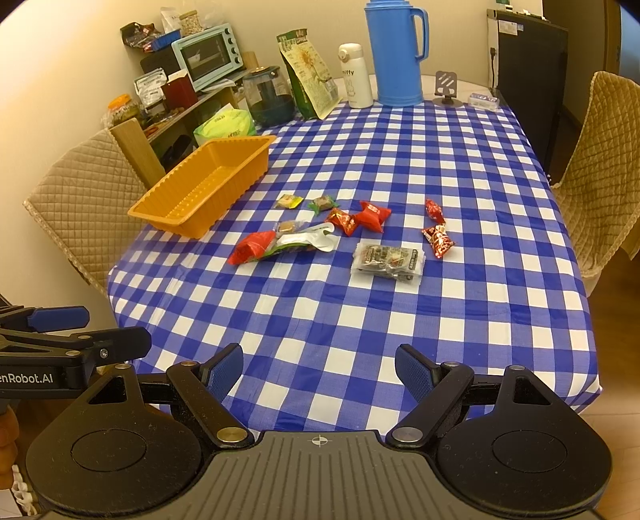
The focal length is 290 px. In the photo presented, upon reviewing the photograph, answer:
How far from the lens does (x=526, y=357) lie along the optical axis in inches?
10.04

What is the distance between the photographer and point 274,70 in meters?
0.63

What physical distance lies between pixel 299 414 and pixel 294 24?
162.9 centimetres

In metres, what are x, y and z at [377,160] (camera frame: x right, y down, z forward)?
(0.111, -0.217, 0.522)

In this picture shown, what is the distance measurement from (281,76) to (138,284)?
609mm

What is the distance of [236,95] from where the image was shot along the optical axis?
127.0 cm

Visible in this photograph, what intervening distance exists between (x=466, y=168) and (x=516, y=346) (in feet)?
1.11

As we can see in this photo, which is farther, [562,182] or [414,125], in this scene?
[562,182]

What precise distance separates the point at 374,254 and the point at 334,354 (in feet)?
0.43

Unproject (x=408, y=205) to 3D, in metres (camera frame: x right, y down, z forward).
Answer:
(0.136, -0.109, 0.432)

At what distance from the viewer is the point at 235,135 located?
0.66 meters

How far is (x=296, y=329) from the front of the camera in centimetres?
33.7

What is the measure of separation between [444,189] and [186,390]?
1.541ft

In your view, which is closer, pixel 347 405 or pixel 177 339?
pixel 347 405

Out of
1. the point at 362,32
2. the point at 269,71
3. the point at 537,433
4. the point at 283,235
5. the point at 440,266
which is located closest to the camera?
the point at 537,433

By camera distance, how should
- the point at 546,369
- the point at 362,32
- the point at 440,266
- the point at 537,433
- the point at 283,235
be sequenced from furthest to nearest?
1. the point at 362,32
2. the point at 283,235
3. the point at 440,266
4. the point at 546,369
5. the point at 537,433

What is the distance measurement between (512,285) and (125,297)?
23.06 inches

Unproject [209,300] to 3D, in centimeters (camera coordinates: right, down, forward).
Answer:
(-15.1, 3.2, 39.5)

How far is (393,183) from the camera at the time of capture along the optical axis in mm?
471

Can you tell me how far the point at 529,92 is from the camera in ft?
2.49

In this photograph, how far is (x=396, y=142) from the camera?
0.56 m

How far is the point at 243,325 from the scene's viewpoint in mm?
357

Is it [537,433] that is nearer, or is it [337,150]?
[537,433]
